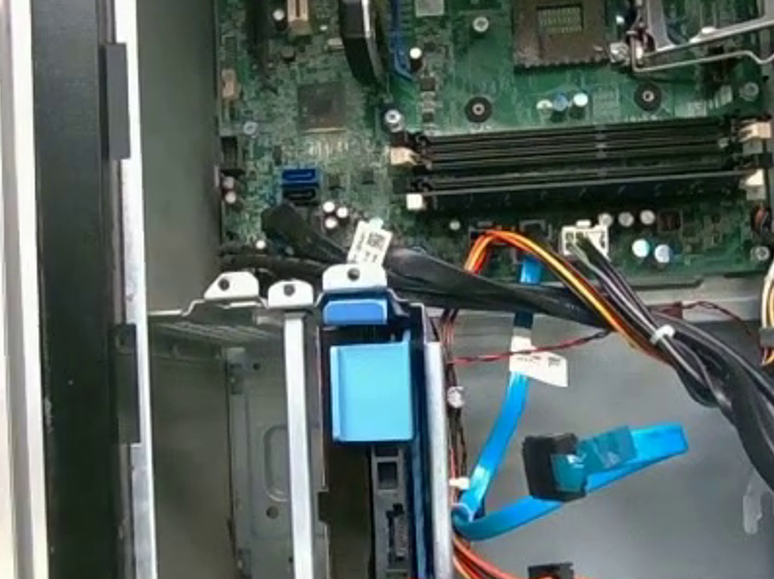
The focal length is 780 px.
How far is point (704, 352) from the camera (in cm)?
28.0
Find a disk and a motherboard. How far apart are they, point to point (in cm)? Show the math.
Disk: at (374, 399), depth ≈ 20.8 cm
Motherboard: at (533, 65), depth ≈ 34.4 cm
Gap across the image ≈ 16.0 cm
Depth gap = 34.4 - 20.8 = 13.6 cm
Total distance = √(gap across the image² + depth gap²) = √(16.0² + 13.6²) = 21.0 cm
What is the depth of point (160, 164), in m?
0.29
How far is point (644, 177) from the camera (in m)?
0.31
